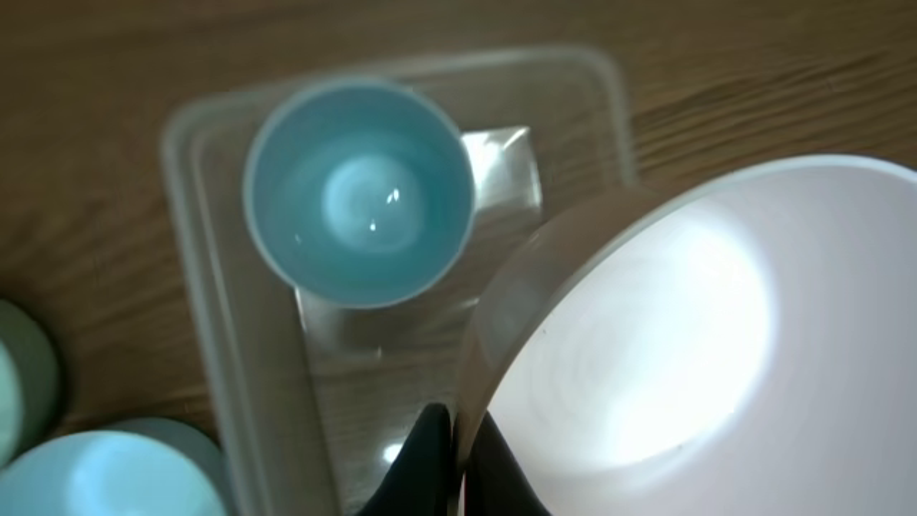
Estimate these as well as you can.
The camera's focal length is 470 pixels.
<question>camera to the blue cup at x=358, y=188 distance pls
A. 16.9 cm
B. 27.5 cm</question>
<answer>A</answer>
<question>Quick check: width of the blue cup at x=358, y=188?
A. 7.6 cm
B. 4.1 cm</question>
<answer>A</answer>
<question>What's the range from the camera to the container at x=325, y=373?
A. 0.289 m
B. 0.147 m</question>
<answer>A</answer>
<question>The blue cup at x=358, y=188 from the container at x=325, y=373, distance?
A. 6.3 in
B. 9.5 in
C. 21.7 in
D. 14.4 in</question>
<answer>A</answer>
